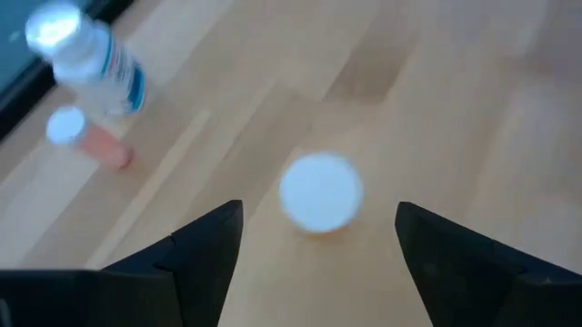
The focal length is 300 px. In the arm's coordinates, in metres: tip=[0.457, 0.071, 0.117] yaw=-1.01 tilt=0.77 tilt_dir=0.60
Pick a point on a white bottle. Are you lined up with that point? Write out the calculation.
White bottle: pixel (91, 55)
Where the gripper would land if it went straight down: (314, 256)
Error right in the picture ~ -0.158 m
Error up in the picture ~ 0.134 m
Picture right, in the arm's axes = (cos(yaw), sin(yaw)) = (cos(-1.01), sin(-1.01)) = (0.532, -0.847)
Picture up, in the arm's axes = (-sin(yaw), cos(yaw)) = (0.847, 0.532)
Move = error right * picture right + error up * picture up = -0.158 * (0.532, -0.847) + 0.134 * (0.847, 0.532) = (0.029, 0.205) m
Target = tip + move = (0.457, 0.071) + (0.029, 0.205) = (0.486, 0.276) m
Distance to move = sqrt(0.029**2 + 0.205**2) = 0.207 m
Lined up (within 0.02 m)? 0.207 >= 0.02, so no
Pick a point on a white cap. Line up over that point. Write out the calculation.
White cap: pixel (319, 192)
Where the gripper would land if it went straight down: (314, 256)
Error right in the picture ~ 0.003 m
Error up in the picture ~ 0.027 m
Picture right, in the arm's axes = (cos(yaw), sin(yaw)) = (cos(-1.01), sin(-1.01)) = (0.532, -0.847)
Picture up, in the arm's axes = (-sin(yaw), cos(yaw)) = (0.847, 0.532)
Move = error right * picture right + error up * picture up = 0.003 * (0.532, -0.847) + 0.027 * (0.847, 0.532) = (0.024, 0.012) m
Target = tip + move = (0.457, 0.071) + (0.024, 0.012) = (0.481, 0.083) m
Distance to move = sqrt(0.024**2 + 0.012**2) = 0.027 m
Lined up before moving (within 0.02 m)? 0.027 >= 0.02, so no
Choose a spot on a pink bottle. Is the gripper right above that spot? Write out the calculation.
Pink bottle: pixel (91, 141)
Where the gripper would land if it went straight down: (314, 256)
Error right in the picture ~ -0.158 m
Error up in the picture ~ 0.076 m
Picture right, in the arm's axes = (cos(yaw), sin(yaw)) = (cos(-1.01), sin(-1.01)) = (0.532, -0.847)
Picture up, in the arm's axes = (-sin(yaw), cos(yaw)) = (0.847, 0.532)
Move = error right * picture right + error up * picture up = -0.158 * (0.532, -0.847) + 0.076 * (0.847, 0.532) = (-0.020, 0.174) m
Target = tip + move = (0.457, 0.071) + (-0.020, 0.174) = (0.437, 0.245) m
Distance to move = sqrt((-0.020)**2 + 0.174**2) = 0.175 m
Lined up (within 0.02 m)? 0.175 >= 0.02, so no
